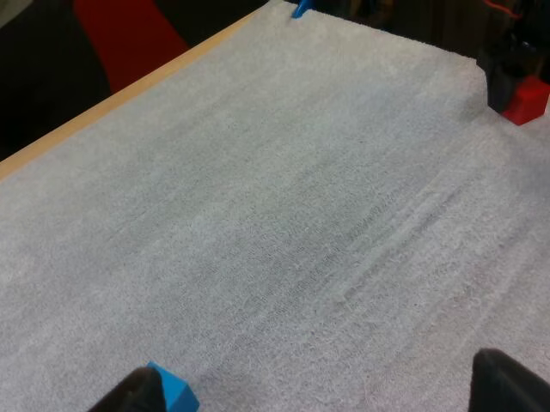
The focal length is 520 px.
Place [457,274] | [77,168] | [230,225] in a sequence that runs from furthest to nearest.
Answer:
1. [77,168]
2. [230,225]
3. [457,274]

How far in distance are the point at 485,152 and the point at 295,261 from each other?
0.720 ft

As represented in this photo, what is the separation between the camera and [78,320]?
440 mm

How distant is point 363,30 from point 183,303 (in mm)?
423

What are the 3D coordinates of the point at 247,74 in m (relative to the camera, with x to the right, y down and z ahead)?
(-0.047, -0.170, 0.633)

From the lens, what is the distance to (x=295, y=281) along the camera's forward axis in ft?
1.450

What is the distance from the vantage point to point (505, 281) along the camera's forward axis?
1.380 feet

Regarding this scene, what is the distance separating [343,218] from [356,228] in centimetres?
1.7

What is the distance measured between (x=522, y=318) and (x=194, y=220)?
0.959ft

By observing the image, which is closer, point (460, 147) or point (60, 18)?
point (460, 147)

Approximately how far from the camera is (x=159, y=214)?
50.7 centimetres

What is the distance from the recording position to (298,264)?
1.482 feet

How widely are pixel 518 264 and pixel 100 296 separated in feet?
1.148

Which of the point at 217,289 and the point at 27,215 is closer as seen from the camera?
the point at 217,289

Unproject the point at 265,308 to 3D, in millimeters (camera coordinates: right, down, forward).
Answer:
(-16, 77, 428)

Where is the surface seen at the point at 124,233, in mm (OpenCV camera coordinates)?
(-153, 17, 496)

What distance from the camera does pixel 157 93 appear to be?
62.7cm

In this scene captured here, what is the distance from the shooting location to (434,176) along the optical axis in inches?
19.66

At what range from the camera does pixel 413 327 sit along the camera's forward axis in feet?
1.327

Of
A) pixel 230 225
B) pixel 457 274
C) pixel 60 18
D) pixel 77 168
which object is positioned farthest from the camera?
pixel 60 18

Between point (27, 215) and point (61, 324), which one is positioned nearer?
point (61, 324)

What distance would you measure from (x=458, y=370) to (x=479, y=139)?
246mm

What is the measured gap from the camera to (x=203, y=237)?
1.583ft
